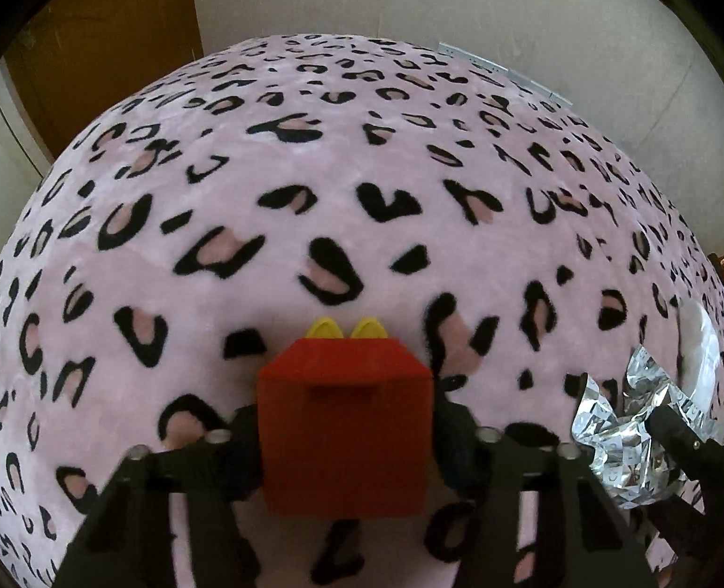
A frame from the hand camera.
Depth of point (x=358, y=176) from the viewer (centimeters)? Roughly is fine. 14 centimeters.
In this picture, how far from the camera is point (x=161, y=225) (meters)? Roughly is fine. 0.12 meters.
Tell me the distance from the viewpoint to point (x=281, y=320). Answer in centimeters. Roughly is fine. 11 centimeters.
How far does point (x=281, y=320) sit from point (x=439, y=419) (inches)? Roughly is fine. 3 inches.
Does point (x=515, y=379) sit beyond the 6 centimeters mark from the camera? Yes.
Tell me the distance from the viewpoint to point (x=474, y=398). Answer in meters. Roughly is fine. 0.11 meters.
